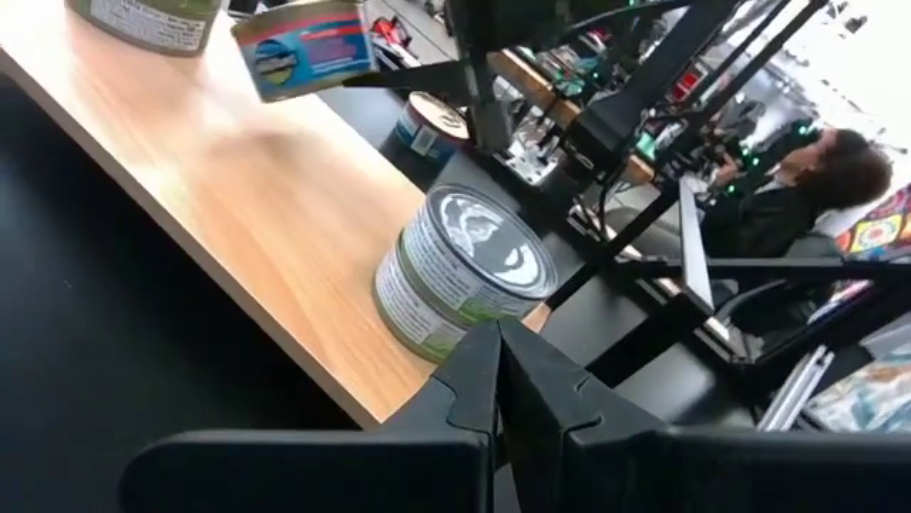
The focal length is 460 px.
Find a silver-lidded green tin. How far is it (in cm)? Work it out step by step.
Position in the image: (463, 271)
Opposite edges: (421, 208), (527, 314)
Size in the image = sqrt((527 - 421)^2 + (314 - 208)^2) = 150 px
Actual size: about 7.6 cm
Distance from the camera = focal length * actual size / size in the image = 460 * 7.6 / 150 = 23.3 cm
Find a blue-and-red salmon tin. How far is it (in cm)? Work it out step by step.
Position in the image: (306, 50)
Opposite edges: (245, 62), (367, 32)
Size in the image = sqrt((367 - 245)^2 + (62 - 32)^2) = 126 px
Actual size: about 7.3 cm
Distance from the camera = focal length * actual size / size in the image = 460 * 7.3 / 126 = 26.7 cm
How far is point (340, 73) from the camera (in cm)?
28.2
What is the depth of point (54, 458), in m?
0.171
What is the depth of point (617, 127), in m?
0.563
